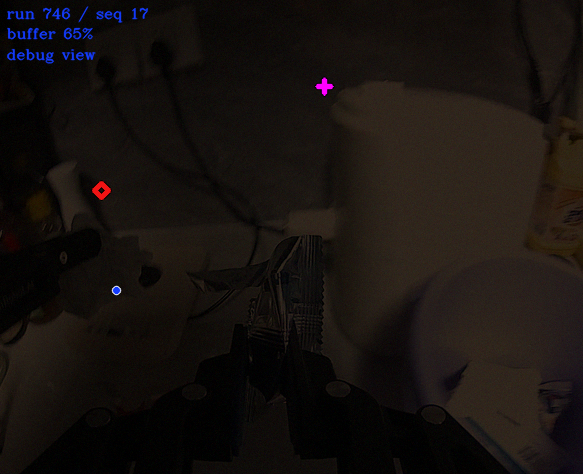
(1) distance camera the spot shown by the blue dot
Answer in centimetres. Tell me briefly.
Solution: 16.8 centimetres, roughly.
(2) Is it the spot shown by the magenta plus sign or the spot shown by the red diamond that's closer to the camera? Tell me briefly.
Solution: The spot shown by the magenta plus sign is closer.
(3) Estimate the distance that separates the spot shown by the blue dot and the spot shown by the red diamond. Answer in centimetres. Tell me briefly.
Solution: Close to 38.1 centimetres.
